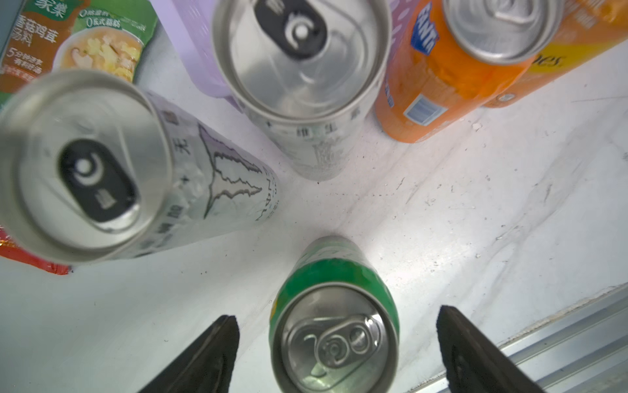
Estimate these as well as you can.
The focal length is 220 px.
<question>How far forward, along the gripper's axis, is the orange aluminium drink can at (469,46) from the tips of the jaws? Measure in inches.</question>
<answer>1.9 in.</answer>
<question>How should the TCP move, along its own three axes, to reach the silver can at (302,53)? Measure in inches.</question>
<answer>Using the gripper's own axes, the move from the fingertips to the silver can at (302,53) is 0.3 in to the left, 3.7 in up and 0.6 in forward.</answer>
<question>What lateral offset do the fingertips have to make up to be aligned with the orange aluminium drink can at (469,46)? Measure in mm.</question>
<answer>Estimate: 62 mm to the right.</answer>
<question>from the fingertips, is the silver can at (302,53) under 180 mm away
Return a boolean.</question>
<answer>true</answer>
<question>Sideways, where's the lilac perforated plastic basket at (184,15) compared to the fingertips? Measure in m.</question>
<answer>Looks like 0.082 m to the left.</answer>
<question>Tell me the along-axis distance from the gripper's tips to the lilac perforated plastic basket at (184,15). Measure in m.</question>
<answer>The lilac perforated plastic basket at (184,15) is 0.097 m ahead.</answer>
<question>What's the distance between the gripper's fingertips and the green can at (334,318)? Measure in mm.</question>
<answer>Around 4 mm, I'd say.</answer>
